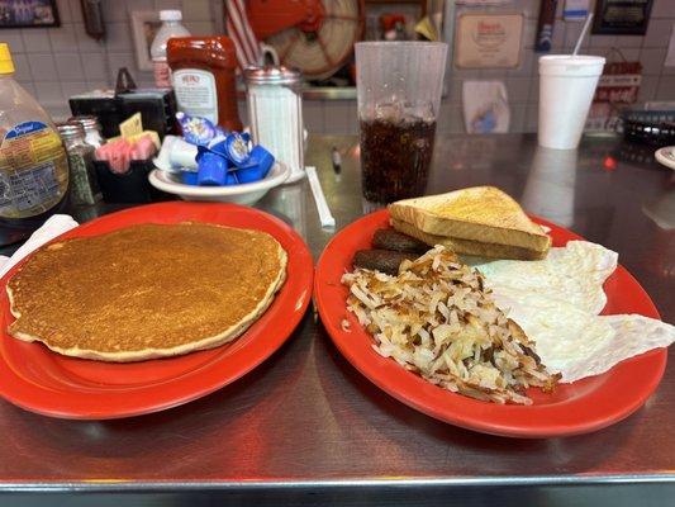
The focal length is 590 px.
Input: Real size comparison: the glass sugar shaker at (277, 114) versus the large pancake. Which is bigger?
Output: The large pancake.
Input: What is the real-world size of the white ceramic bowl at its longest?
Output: 5.2in.
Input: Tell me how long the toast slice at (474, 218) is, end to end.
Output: 5.5in.
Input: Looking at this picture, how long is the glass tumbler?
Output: 6.6in.
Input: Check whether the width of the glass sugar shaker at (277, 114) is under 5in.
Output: Yes.
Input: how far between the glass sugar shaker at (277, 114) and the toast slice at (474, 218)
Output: 11.1in.
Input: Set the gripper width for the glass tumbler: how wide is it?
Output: 3.2in.
